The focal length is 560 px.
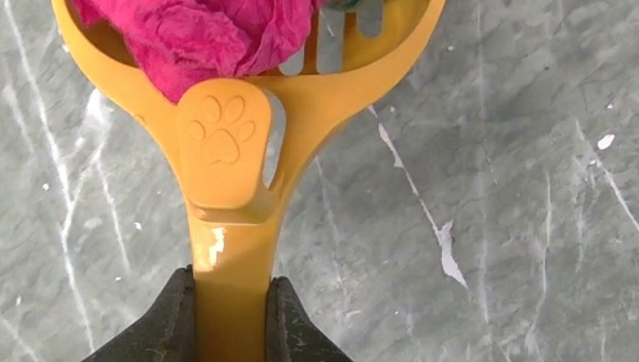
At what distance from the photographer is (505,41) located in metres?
0.26

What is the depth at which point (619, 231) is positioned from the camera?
270 mm

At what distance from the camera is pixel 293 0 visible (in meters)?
0.11

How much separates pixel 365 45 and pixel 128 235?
176 millimetres

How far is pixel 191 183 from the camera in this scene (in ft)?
0.37

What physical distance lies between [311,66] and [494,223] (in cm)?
16.6

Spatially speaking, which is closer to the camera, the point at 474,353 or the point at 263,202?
the point at 263,202

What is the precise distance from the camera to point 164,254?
26.9 centimetres

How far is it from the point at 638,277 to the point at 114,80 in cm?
25.5

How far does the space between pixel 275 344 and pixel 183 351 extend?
0.02m

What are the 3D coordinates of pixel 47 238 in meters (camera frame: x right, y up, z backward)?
(-0.137, -0.029, -0.267)

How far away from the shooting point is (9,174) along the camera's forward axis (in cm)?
26.2

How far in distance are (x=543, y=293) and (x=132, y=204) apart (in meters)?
0.20

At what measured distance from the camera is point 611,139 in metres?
0.27

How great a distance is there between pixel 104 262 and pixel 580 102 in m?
0.24

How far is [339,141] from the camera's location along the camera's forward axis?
0.864 feet

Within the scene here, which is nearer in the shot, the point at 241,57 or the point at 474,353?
the point at 241,57

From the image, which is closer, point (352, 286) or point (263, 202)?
point (263, 202)

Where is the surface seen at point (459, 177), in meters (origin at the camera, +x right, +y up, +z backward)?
(0.064, 0.001, -0.266)

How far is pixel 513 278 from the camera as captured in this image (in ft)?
0.89

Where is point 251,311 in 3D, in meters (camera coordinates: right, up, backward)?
(-0.016, -0.030, -0.125)
